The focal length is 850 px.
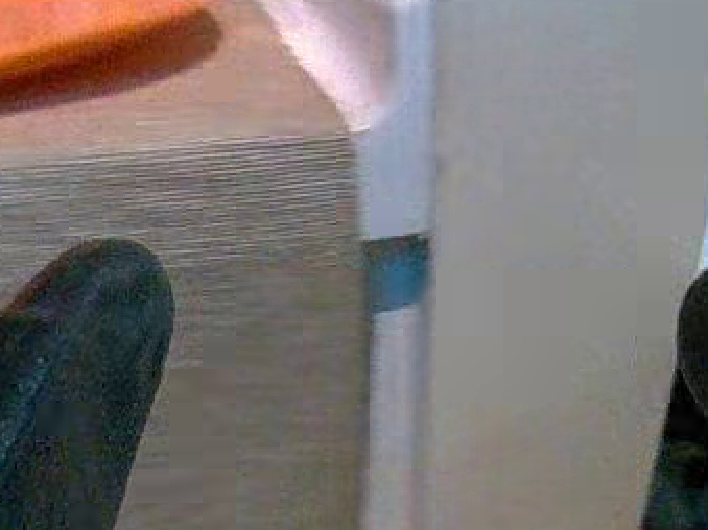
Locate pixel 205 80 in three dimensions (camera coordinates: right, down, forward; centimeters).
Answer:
(-4.5, -5.7, 25.6)

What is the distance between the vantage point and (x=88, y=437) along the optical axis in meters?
0.076

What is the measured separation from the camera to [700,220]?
26.0cm

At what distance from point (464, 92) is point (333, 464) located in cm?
13.6

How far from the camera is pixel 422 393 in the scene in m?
0.277

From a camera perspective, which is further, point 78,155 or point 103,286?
point 78,155

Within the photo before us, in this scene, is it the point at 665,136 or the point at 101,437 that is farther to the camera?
the point at 665,136

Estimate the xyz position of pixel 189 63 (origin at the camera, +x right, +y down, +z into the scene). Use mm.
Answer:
(-54, -66, 271)

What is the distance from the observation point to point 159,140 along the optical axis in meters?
0.217

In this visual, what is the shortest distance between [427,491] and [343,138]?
144 mm

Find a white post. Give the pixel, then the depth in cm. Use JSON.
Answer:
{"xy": [598, 151], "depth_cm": 23.9}

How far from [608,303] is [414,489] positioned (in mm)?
97

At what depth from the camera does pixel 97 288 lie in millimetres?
85

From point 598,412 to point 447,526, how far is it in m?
0.071

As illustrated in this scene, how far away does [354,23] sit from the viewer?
0.254 meters

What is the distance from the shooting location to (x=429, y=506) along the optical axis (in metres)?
0.307

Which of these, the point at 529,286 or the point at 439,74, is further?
the point at 529,286

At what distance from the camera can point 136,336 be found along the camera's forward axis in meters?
0.089
